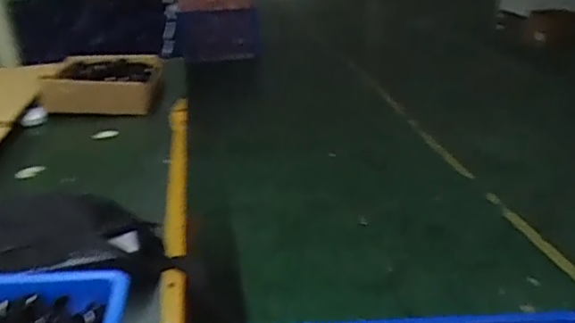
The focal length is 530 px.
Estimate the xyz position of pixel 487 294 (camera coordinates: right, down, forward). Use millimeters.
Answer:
(657, 438, 1734)

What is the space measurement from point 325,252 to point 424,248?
0.36 m

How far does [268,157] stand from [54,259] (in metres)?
1.38

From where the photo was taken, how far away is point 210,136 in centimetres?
193.3

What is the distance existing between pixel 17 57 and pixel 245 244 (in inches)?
34.94

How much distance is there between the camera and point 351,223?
1895 mm

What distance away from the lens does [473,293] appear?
174.6cm

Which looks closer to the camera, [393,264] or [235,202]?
[393,264]

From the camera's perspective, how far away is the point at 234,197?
210.0cm

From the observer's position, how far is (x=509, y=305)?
1642mm

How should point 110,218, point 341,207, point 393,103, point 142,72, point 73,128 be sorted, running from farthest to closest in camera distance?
point 393,103, point 341,207, point 142,72, point 73,128, point 110,218

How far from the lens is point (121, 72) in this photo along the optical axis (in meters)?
1.08

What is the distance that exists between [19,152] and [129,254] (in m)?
0.50

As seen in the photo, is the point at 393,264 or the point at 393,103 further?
the point at 393,103

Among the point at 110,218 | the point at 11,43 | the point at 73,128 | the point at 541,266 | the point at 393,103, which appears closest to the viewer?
the point at 110,218

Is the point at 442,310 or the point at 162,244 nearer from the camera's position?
the point at 162,244

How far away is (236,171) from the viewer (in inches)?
78.86

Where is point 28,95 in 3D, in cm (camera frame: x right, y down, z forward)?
(-48.4, -12.4, 98.7)

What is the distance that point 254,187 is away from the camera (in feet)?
6.59

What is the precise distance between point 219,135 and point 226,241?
39.8 centimetres

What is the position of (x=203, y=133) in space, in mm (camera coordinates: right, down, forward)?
(-311, -104, 1948)

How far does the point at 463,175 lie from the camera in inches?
86.42

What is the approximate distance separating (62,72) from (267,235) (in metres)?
0.92
